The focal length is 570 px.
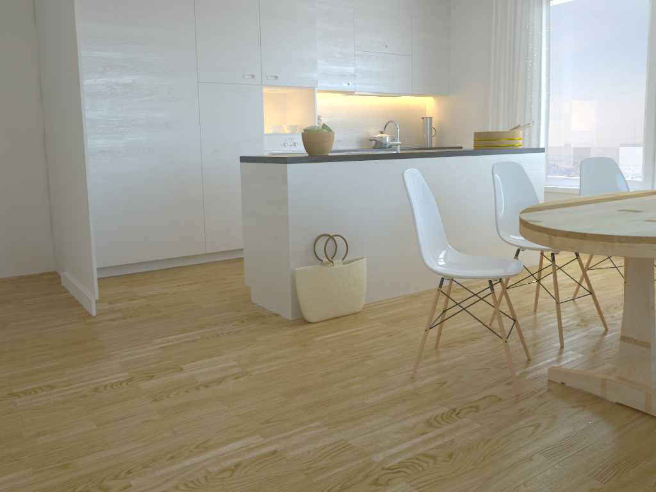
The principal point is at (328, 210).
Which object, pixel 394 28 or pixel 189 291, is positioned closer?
pixel 189 291

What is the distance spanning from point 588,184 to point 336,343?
75.6 inches

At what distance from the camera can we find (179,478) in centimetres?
176

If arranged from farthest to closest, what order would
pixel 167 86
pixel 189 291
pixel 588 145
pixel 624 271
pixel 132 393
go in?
pixel 588 145, pixel 167 86, pixel 189 291, pixel 624 271, pixel 132 393

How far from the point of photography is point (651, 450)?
1.86 meters

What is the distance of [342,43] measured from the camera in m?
5.76

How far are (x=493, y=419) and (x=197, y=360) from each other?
1.39 meters

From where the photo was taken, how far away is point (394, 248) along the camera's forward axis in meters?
3.72

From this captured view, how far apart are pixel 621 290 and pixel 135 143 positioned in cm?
371

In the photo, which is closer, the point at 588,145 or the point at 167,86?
the point at 167,86

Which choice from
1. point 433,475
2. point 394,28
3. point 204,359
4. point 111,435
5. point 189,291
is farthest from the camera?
point 394,28

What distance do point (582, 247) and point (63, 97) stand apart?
336cm

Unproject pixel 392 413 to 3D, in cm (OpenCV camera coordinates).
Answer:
(24, 77, 215)

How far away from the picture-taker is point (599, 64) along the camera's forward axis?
526cm

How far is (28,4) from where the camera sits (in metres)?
4.51

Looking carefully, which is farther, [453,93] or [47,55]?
[453,93]

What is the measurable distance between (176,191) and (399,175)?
2.00 m

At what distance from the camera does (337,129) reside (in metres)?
6.29

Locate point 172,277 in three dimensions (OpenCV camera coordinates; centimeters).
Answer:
(-122, 53, 447)

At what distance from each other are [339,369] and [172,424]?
0.79m

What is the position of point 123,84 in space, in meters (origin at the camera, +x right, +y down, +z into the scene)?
(-1.58, -0.98, 4.39)

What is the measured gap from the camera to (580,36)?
5401 millimetres

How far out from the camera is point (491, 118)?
20.2 feet
